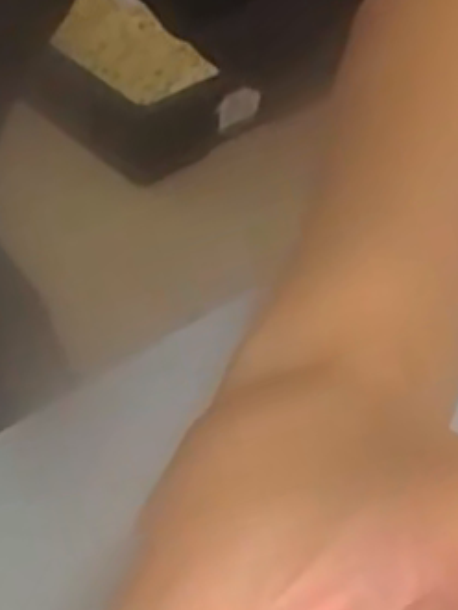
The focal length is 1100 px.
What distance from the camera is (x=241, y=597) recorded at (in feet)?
0.47

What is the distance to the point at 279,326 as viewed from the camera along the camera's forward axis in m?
0.20

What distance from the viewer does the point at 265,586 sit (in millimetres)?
142

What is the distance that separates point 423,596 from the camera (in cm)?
13.0

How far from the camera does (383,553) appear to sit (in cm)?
13.6

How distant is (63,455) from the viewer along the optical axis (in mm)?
246

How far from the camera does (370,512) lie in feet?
0.46

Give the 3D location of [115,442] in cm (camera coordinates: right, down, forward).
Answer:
(-2.6, 3.2, 25.0)

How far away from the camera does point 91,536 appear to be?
0.23 m

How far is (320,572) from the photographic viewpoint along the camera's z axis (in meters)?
0.14
